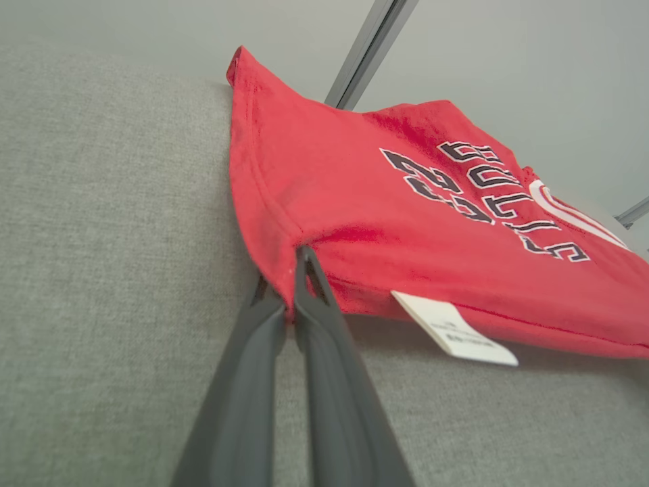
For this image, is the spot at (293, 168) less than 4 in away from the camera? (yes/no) No.
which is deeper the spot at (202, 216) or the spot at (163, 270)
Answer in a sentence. The spot at (202, 216) is farther.
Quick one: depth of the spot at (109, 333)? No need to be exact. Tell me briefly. 5 in.
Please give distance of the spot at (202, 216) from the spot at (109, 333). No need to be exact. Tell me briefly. Looks like 3 in.
